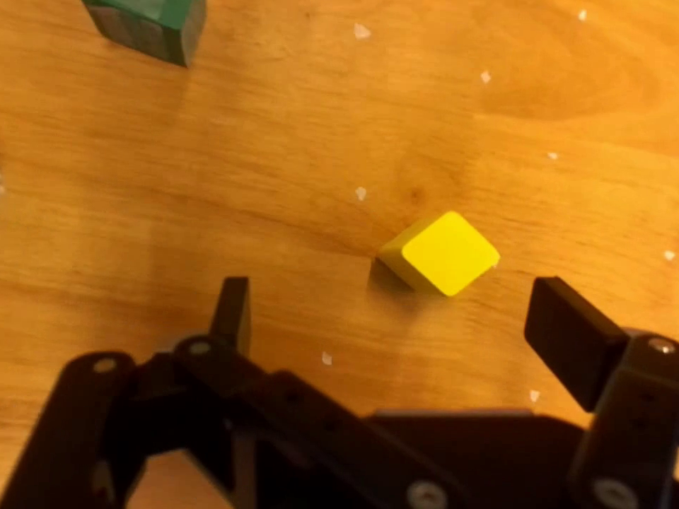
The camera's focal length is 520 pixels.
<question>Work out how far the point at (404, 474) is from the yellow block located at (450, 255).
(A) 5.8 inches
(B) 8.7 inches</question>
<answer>(A) 5.8 inches</answer>
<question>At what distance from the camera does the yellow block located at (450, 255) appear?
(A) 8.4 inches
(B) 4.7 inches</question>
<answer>(A) 8.4 inches</answer>
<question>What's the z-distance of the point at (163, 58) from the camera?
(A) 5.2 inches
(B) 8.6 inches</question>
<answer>(B) 8.6 inches</answer>
